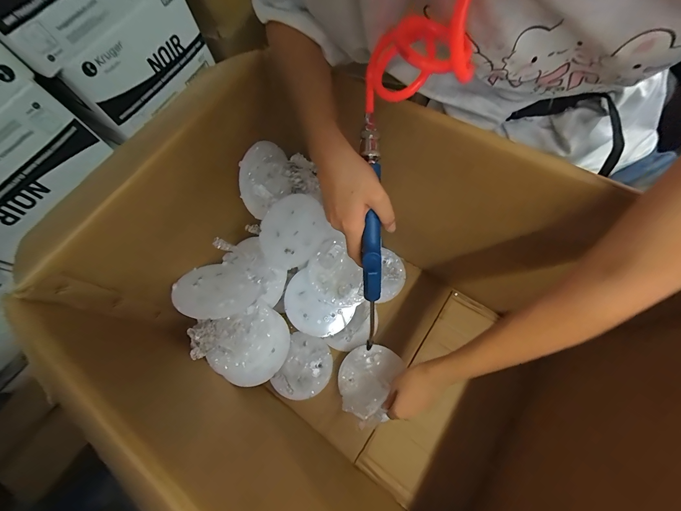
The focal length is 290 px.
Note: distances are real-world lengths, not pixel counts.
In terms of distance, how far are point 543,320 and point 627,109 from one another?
0.30 meters

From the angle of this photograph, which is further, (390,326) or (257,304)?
(390,326)

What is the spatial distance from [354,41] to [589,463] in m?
0.63

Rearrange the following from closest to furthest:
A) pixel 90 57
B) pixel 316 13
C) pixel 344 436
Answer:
pixel 316 13, pixel 344 436, pixel 90 57

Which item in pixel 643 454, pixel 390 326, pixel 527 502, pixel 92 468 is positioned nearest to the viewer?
pixel 643 454

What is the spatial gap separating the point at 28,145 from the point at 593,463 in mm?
1275

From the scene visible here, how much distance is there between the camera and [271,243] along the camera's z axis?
485 millimetres

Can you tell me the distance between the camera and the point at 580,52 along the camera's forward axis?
257 millimetres

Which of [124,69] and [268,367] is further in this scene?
[124,69]

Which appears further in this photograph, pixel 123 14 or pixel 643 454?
pixel 123 14

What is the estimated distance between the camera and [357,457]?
54.0 centimetres

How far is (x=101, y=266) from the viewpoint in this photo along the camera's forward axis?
36.2cm

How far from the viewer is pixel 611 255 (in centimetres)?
24.9

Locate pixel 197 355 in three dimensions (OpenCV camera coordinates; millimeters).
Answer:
(-207, 145, 427)

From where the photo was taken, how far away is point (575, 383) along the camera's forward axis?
0.49m

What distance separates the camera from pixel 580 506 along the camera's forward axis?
0.40 m

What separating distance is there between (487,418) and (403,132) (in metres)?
0.55

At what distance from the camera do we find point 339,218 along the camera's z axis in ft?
1.00

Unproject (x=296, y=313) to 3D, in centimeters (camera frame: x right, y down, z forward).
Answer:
(-8.0, 10.6, 53.9)

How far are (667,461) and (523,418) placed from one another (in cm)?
18.8

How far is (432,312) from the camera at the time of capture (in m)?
0.64

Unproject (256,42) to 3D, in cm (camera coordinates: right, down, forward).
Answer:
(-28.5, -72.5, 99.8)

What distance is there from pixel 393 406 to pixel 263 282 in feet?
0.91
